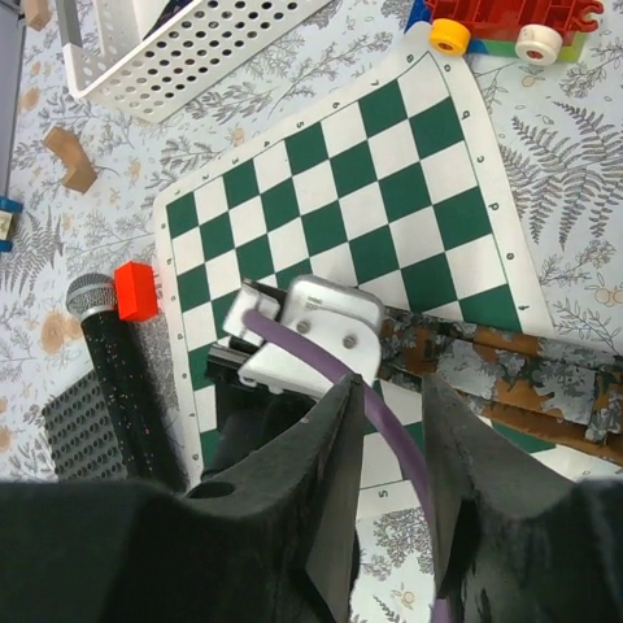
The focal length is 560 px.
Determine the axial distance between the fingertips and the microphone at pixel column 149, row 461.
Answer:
~12.9 centimetres
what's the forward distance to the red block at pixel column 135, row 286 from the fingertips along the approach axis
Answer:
~27.4 centimetres
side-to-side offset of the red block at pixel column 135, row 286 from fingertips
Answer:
24.0 centimetres to the left
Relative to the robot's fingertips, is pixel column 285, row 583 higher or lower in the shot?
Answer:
lower
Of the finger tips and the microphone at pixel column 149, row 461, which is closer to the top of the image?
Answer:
the finger tips
